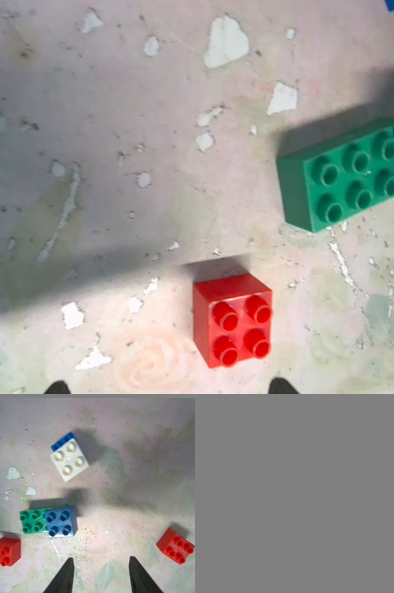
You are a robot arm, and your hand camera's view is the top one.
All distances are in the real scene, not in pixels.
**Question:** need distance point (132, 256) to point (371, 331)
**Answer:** 160 mm

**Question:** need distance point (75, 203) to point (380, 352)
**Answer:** 207 mm

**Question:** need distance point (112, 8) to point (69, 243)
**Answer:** 84 mm

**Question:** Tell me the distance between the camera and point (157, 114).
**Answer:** 120 mm

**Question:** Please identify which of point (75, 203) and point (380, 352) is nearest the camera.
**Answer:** point (75, 203)

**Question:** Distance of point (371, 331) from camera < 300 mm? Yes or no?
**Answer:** yes

